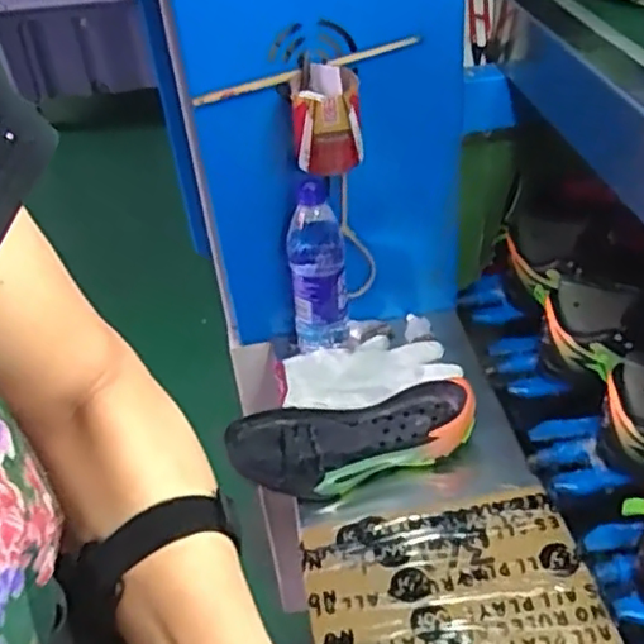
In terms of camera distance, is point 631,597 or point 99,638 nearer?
point 99,638

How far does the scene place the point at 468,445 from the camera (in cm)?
80.9

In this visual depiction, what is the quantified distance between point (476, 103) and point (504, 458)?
373 mm

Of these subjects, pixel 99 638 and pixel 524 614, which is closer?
pixel 99 638

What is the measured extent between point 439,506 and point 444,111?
1.350 ft

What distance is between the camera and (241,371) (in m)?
0.97

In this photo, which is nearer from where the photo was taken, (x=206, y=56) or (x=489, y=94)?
(x=489, y=94)

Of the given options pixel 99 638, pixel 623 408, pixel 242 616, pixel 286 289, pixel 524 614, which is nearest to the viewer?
pixel 242 616

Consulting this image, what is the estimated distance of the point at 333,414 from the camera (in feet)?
2.65

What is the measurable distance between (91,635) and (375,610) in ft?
1.06

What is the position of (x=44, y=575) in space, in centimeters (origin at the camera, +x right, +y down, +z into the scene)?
(-10.0, 9.1, 28.5)

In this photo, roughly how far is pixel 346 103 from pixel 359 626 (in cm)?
46.1

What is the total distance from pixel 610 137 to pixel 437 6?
11.06 inches

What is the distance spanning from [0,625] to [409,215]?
74.2cm

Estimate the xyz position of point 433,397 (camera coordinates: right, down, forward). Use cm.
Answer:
(11.7, 7.9, 80.0)

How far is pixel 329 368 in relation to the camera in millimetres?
847

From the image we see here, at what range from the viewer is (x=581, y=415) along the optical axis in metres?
0.87

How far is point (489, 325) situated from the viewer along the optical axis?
3.231 feet

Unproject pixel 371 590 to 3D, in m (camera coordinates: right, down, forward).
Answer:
(0.043, 0.232, 0.678)

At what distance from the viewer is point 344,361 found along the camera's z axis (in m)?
0.86

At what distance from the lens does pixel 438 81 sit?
0.80 m

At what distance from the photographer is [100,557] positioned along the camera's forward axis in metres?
0.37

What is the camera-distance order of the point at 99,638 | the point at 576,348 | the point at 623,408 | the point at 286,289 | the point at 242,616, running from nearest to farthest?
the point at 242,616, the point at 99,638, the point at 623,408, the point at 576,348, the point at 286,289
